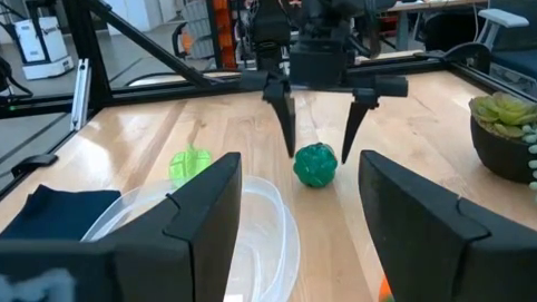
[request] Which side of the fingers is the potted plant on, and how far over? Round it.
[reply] Best guess: 24cm right.
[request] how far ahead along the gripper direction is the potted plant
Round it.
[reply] Roughly 21cm ahead of the tips.
